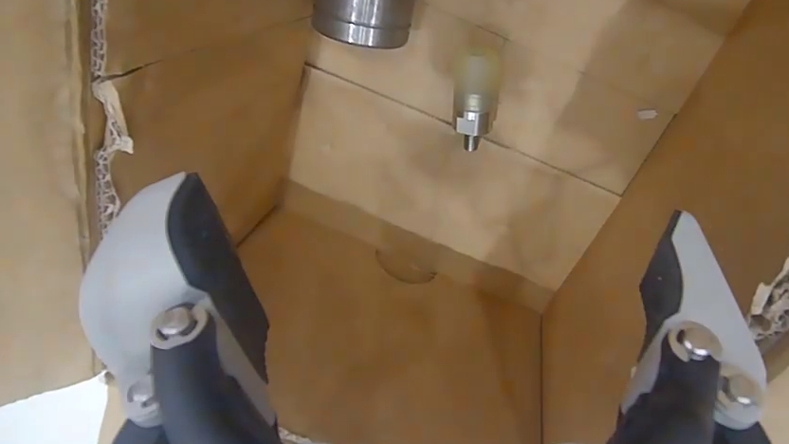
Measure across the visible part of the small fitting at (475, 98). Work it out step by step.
True size ≈ 5.9 cm
Opposite edges: (472, 150), (478, 52)
Apparent size = √((478 − 472)² + (150 − 52)²) = 98 px
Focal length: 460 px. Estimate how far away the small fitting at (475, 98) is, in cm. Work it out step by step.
Depth = focal length × true size ÷ apparent size = 460 × 5.9 ÷ 98 = 27.7 cm
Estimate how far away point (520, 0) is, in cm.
24.9
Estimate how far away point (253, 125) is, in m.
0.245
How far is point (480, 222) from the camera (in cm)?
32.5
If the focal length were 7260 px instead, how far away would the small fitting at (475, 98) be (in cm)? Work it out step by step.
Depth = focal length × true size ÷ apparent size = 7260 × 5.9 ÷ 98 = 437.1 cm
